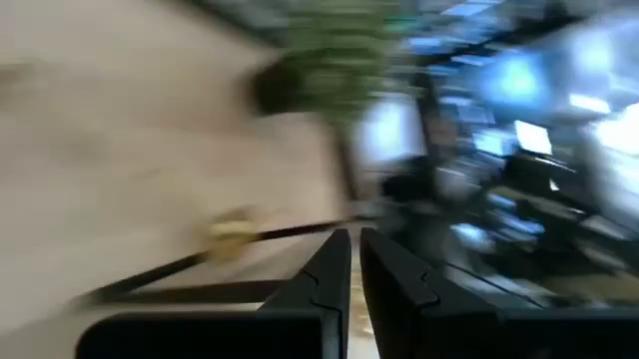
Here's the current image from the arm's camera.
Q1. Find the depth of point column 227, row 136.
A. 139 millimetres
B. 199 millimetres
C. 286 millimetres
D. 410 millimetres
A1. D

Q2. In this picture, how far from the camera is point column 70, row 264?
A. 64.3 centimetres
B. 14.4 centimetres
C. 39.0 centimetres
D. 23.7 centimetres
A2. D

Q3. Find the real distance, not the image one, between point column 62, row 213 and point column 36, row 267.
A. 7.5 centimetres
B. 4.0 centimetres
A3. B

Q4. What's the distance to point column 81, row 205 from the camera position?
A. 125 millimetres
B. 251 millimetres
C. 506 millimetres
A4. B

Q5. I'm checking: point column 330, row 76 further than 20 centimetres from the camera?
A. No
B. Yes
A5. B

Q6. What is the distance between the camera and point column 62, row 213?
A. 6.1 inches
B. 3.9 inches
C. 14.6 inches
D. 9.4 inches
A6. D

